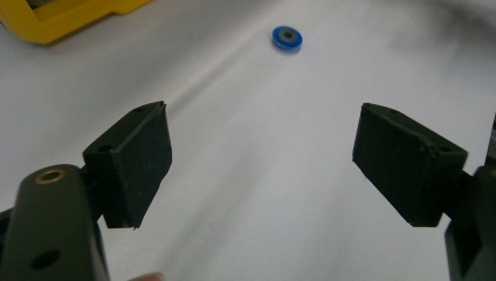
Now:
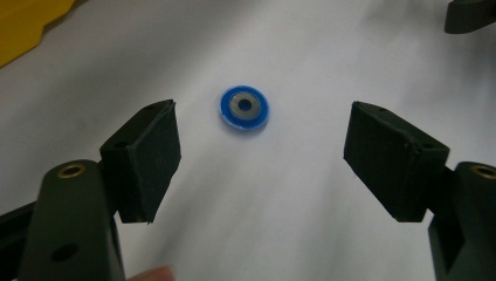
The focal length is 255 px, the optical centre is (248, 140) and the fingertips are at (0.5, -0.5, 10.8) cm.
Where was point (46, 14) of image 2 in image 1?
out of view
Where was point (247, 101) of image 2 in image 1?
[289, 33]
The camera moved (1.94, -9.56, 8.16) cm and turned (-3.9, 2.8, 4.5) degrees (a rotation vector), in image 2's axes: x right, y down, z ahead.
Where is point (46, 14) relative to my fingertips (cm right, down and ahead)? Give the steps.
In image 1: out of view, so can't triangulate
Estimated depth: about 14.3 cm
Right of the camera: about -11.5 cm
Down from the camera: about -7.2 cm
From the fingertips = (right, down, depth) - fingertips = (-11.5, -7.2, 14.3) - (0.5, -0.5, 10.8) = (-12.0, -6.7, 3.5) cm
Between the fingers? no
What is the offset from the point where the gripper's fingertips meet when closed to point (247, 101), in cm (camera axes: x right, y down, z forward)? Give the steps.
In image 1: (289, 33)
Lens distortion: small
Corrected for the turn = (289, 33) rotated by (3.9, -2.8, -4.5) degrees = (268, 10)
Parallax in y = 10 - 101 = -91 px
Pixels from centre = 10 - 140 = -130 px
Depth = (focal length * move down - pixels from centre * move ahead) / parallax = (255 * (-9.56) - (-130) * 8.16) / (-91) = (-2437.8 - (-1060.8)) / (-91) = -1377 / (-91) = 15.1 cm
Right of the camera = (x - centre x) * depth / focal length = (247 - 248) * 15.1 / 255 = -0.1 cm
Down from the camera = (y - centre y) * depth / focal length = (101 - 140) * 15.1 / 255 = -2.3 cm
From the fingertips = (right, down, depth) - fingertips = (-0.1, -2.3, 15.1) - (0.5, -0.5, 10.8) = (-0.6, -1.8, 4.3) cm
Between the fingers? no
